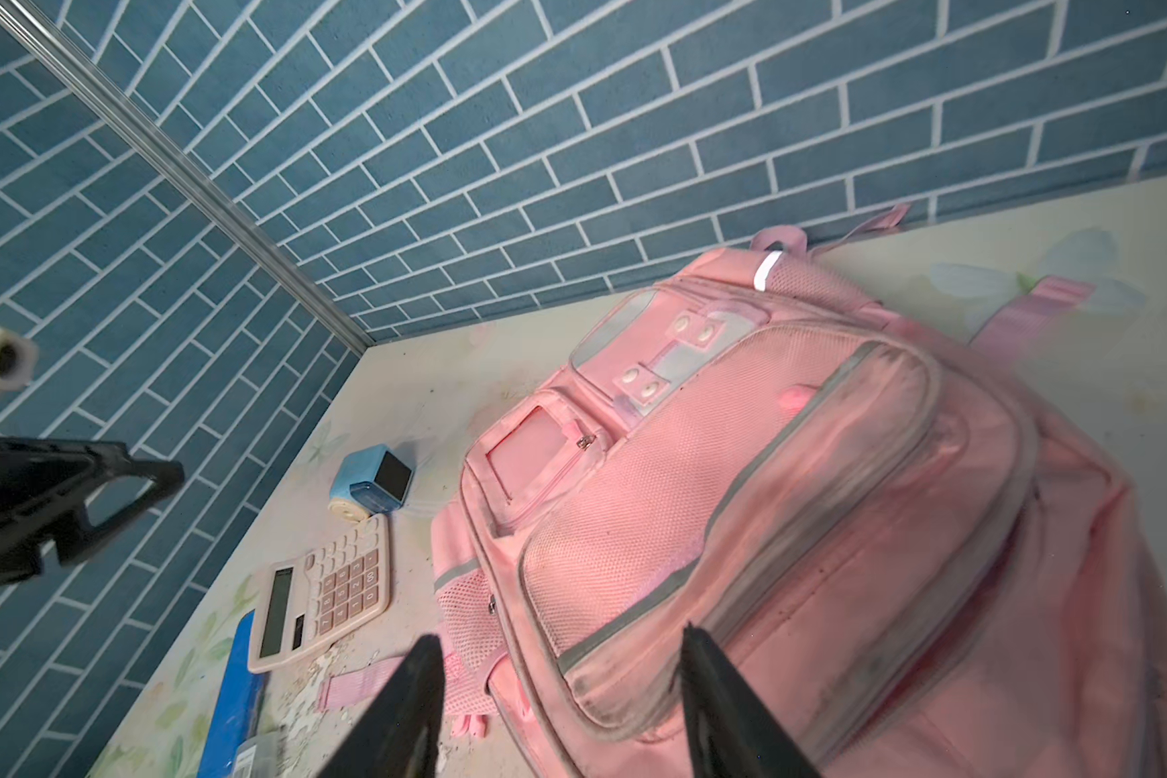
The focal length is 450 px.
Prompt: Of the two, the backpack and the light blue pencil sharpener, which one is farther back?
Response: light blue pencil sharpener

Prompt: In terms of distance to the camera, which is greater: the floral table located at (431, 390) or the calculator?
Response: floral table

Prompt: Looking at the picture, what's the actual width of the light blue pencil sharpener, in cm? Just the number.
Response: 8.5

